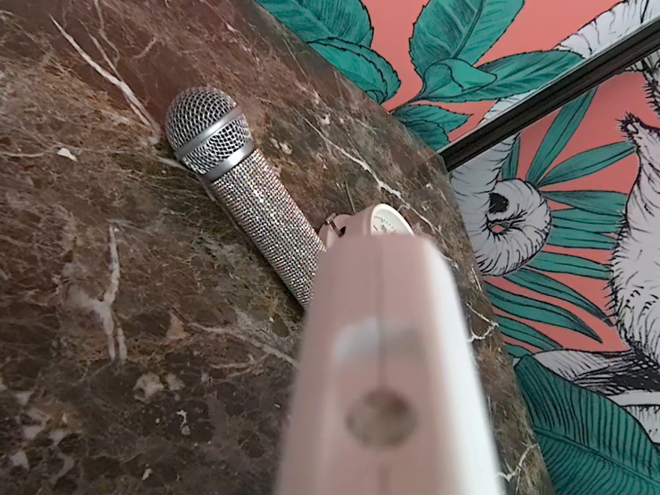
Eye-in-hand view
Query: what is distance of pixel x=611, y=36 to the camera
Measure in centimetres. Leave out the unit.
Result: 77.1
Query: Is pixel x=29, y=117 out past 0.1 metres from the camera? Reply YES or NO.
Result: YES.
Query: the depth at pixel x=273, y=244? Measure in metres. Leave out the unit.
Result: 0.355
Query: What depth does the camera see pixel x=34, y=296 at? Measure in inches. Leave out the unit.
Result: 9.6
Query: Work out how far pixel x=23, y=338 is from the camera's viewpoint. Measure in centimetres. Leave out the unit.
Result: 23.3
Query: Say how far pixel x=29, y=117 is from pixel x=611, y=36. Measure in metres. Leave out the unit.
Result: 0.815
